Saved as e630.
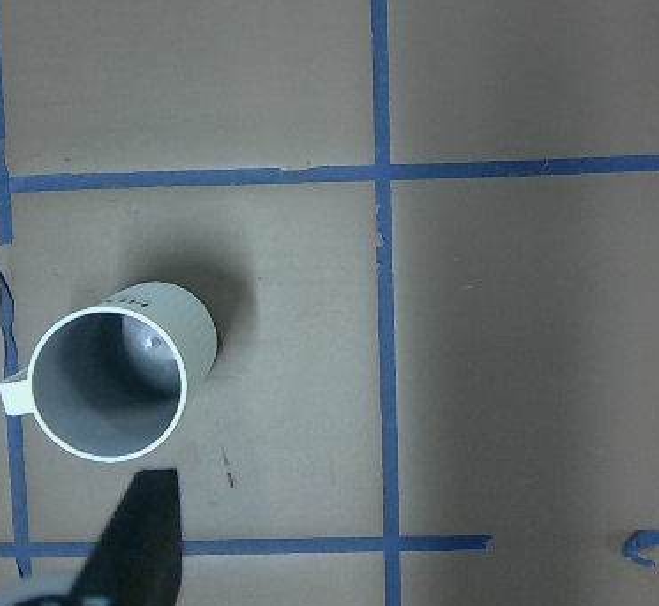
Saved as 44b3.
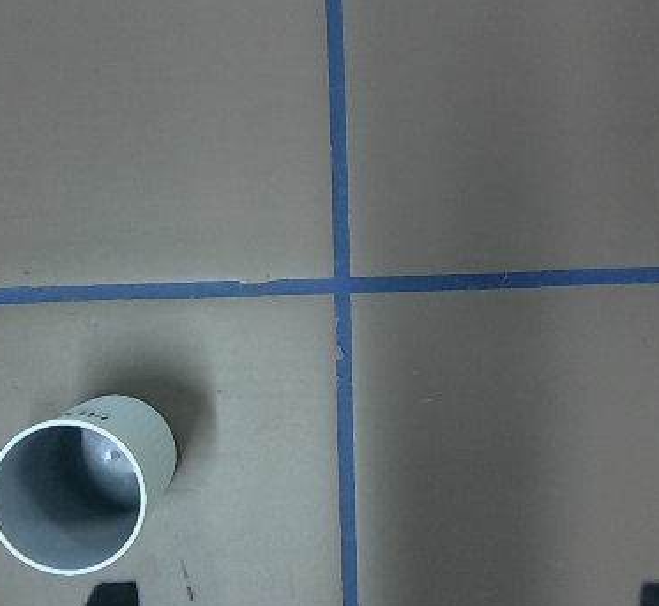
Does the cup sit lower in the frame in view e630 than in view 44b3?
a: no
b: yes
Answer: a: no
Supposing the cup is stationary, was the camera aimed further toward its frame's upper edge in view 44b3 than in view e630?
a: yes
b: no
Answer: a: yes
